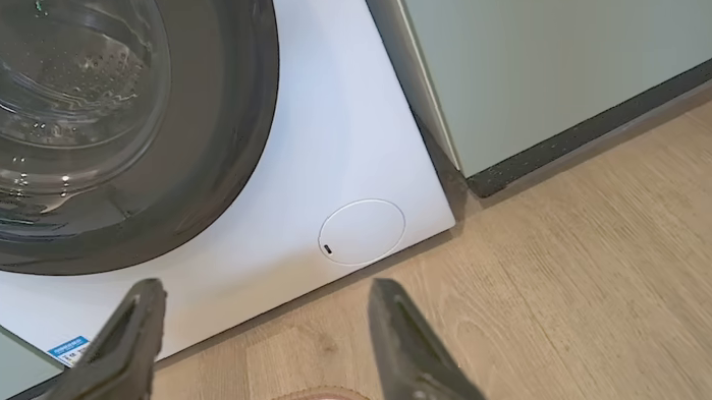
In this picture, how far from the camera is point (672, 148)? 69.4cm.
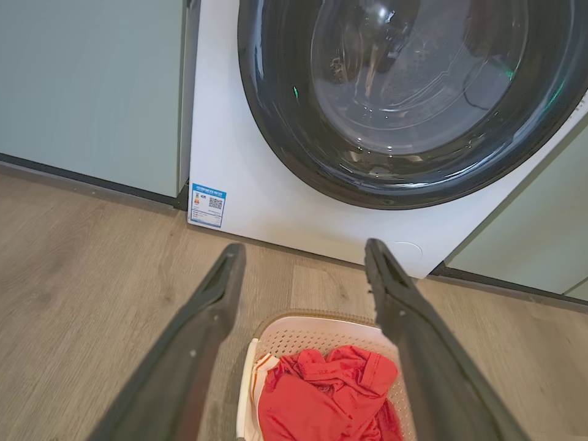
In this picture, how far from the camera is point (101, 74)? 47.5cm.
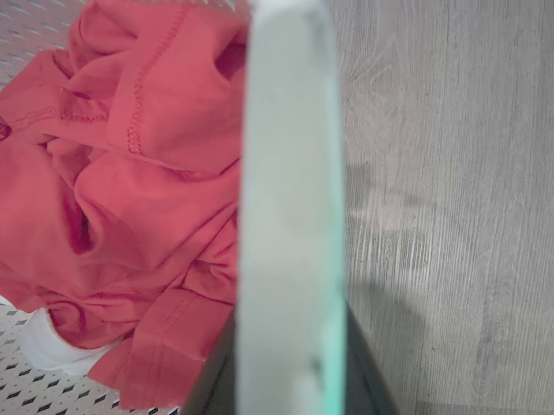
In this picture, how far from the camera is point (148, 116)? 12.1cm.
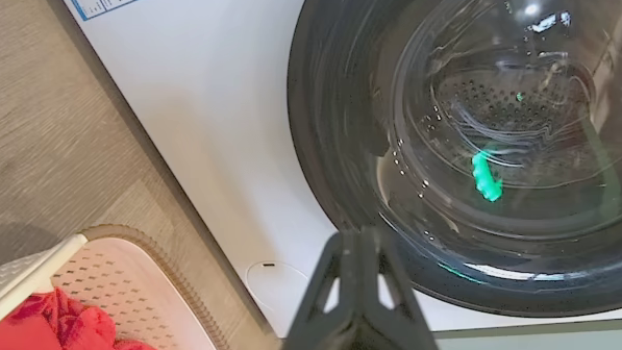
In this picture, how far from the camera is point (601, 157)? 48.8cm.
